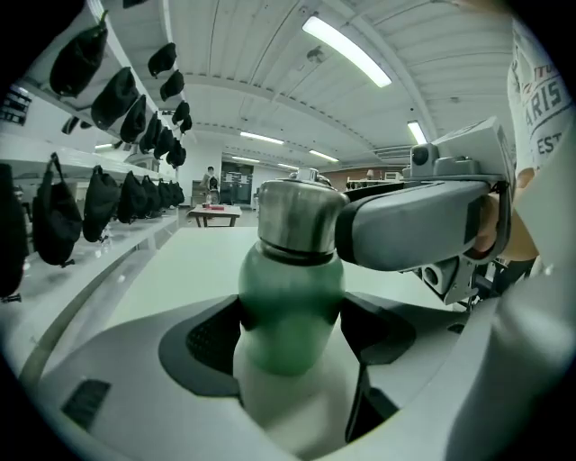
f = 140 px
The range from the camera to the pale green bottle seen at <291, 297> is 7.6 centimeters.
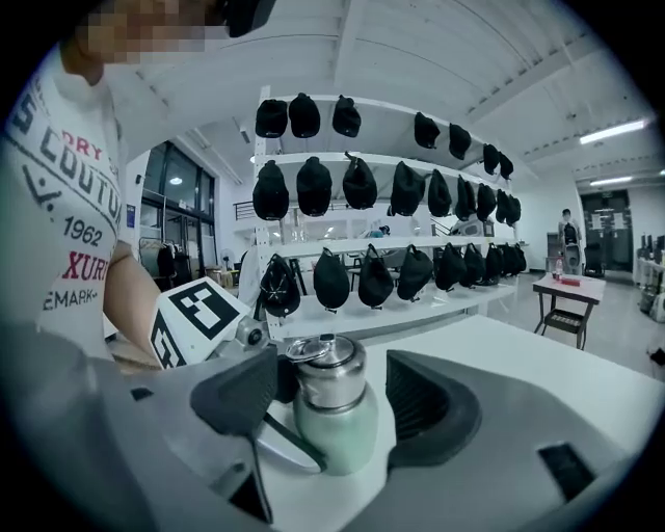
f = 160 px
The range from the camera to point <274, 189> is 52.4 centimeters.
